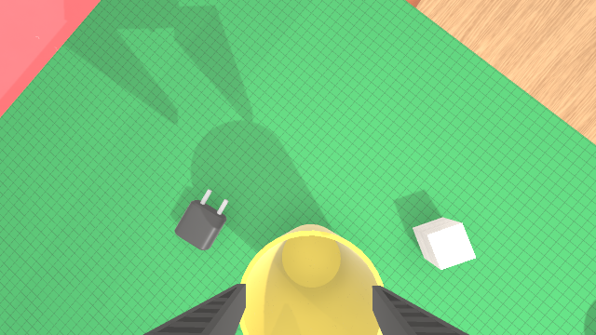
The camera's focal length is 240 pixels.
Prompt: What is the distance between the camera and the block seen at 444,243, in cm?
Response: 20.4 cm

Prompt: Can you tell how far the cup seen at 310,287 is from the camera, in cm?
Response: 23.4 cm

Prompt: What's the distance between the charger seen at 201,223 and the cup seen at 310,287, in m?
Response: 0.119 m

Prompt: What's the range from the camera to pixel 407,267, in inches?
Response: 9.2 in

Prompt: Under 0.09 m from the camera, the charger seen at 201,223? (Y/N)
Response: N

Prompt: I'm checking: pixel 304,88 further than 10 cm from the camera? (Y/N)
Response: Y

